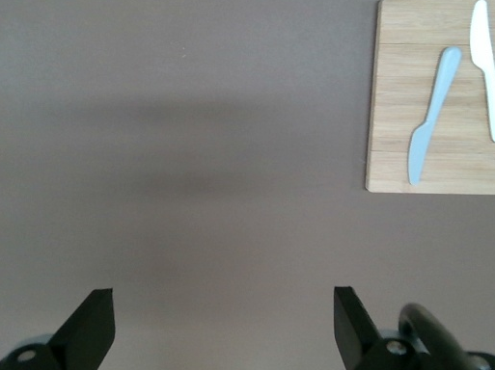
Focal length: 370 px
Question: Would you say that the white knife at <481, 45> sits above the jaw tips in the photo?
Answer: Yes.

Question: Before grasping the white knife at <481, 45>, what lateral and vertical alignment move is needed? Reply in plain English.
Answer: Relative to where the gripper currently aims, the white knife at <481, 45> lies 0.291 metres to the right and 0.160 metres up.

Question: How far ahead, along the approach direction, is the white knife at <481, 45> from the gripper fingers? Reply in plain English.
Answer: The forward distance from the fingertips along the tool axis to the white knife at <481, 45> is 0.294 metres.

